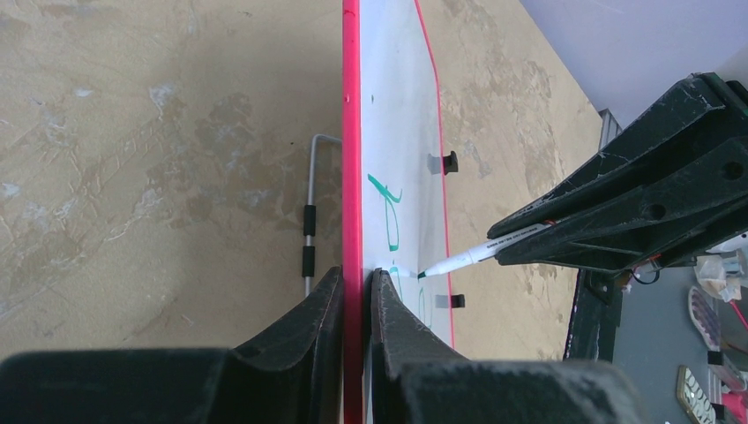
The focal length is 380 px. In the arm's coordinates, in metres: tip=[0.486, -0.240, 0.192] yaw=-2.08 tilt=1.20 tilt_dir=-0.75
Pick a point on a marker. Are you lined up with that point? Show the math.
Marker: pixel (484, 251)
Spot straight below the gripper: (244, 301)
Error right in the image ≈ 0.096 m
Error up in the image ≈ 0.024 m
Image right, in the arm's axes = (cos(yaw), sin(yaw)) = (cos(-2.08), sin(-2.08)) = (-0.487, -0.873)
Image up, in the arm's axes = (-sin(yaw), cos(yaw)) = (0.873, -0.487)
Move = error right × image right + error up × image up = 0.096 × (-0.487, -0.873) + 0.024 × (0.873, -0.487) = (-0.026, -0.095) m
Goal = tip + move = (0.486, -0.240) + (-0.026, -0.095) = (0.460, -0.335) m
Length of the move = √((-0.026)² + (-0.095)²) = 0.098 m
Lined up (within 0.02 m)? 0.098 ≥ 0.02, so no
